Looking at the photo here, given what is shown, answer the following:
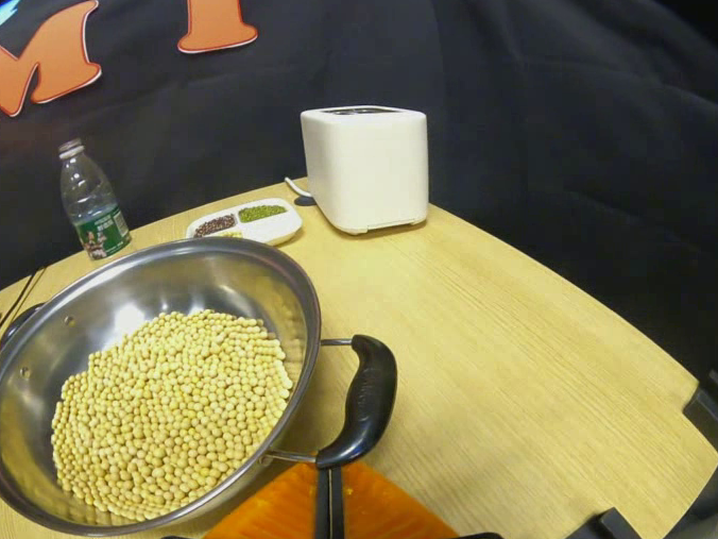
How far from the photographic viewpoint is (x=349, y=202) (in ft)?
1.131

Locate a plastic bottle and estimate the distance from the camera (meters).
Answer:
[92, 201], 0.270 meters

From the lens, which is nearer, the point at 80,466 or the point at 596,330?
the point at 80,466

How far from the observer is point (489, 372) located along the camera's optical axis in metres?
0.198

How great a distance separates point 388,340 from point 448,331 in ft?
0.149

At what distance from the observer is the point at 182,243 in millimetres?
259

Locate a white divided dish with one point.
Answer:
[246, 220]

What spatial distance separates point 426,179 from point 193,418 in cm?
33.0

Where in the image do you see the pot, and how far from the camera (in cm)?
(68, 366), 18.8 cm

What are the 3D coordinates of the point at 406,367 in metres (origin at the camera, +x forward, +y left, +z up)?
(0.208, -0.031, -0.070)

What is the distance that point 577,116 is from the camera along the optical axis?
45.5 centimetres

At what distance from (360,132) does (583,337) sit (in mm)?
279

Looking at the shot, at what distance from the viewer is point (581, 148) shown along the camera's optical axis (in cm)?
48.2

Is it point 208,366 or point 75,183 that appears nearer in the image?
point 208,366

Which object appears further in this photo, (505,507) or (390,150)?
(390,150)

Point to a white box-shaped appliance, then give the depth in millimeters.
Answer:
(368,168), 327 millimeters

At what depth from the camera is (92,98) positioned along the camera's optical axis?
401mm

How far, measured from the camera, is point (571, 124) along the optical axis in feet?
1.557

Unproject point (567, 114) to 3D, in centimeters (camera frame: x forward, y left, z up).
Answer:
(46.9, -38.1, 33.1)

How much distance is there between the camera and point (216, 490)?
0.295ft

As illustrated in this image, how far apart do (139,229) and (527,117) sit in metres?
0.765

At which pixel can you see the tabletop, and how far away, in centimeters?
(527, 346), 21.5 centimeters
